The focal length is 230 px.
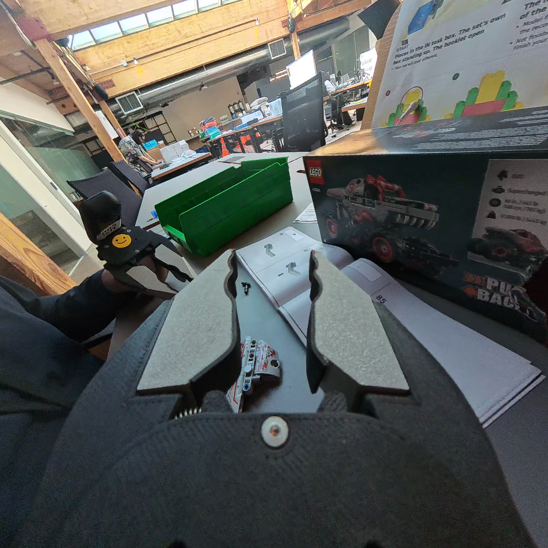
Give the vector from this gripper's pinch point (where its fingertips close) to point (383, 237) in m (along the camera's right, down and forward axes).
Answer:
(0.121, -0.026, 0.100)

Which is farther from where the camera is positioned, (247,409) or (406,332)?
(247,409)

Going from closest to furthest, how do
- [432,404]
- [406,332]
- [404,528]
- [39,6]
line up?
[404,528]
[432,404]
[406,332]
[39,6]

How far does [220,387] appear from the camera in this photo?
7.1cm

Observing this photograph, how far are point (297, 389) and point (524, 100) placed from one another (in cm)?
34.7

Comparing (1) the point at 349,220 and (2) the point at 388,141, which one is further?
(1) the point at 349,220

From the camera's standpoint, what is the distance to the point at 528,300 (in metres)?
0.160

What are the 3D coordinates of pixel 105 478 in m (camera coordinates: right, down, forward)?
(-0.032, 0.038, 0.043)

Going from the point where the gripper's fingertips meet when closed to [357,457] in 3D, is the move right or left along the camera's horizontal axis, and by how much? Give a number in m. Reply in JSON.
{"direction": "right", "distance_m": 0.017}

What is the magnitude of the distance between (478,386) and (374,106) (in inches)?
15.11

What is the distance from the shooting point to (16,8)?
304.9cm

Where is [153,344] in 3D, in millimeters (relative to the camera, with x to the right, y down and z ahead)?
(-39, 23, 74)

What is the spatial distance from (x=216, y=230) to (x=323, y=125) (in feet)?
4.298

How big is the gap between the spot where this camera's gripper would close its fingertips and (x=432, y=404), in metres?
0.113

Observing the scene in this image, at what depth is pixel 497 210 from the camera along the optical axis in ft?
0.506

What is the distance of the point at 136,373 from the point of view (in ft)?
0.214

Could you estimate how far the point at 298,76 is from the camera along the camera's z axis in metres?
3.917

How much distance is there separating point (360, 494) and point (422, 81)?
41.6 centimetres

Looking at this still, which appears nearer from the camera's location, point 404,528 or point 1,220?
point 404,528

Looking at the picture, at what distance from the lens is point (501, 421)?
0.493 ft

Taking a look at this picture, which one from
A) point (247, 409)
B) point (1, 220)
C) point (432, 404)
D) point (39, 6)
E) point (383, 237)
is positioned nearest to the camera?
point (432, 404)

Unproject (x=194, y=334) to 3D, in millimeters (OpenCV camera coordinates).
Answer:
(-27, 20, 78)

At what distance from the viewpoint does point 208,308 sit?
89 millimetres

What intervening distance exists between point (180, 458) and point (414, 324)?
0.233 meters

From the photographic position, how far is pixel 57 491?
0.044 meters

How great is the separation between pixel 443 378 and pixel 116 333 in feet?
1.427

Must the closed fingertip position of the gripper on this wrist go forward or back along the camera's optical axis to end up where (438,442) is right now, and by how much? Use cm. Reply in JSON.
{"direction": "back", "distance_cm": 10.1}
